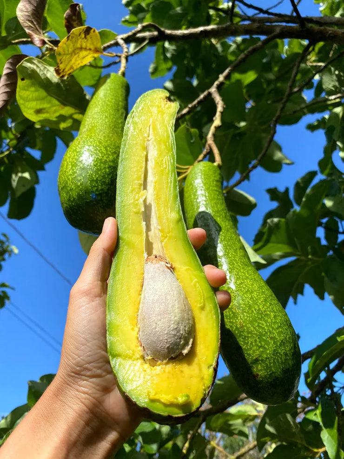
- Measure longest side of the whole green avocado at (250,295).
a. 0.215 m b. 0.308 m c. 0.441 m d. 0.150 m
- a. 0.215 m
- distance camera the whole green avocado at (250,295)
a. 0.105 m b. 0.170 m c. 0.276 m d. 0.447 m
- d. 0.447 m
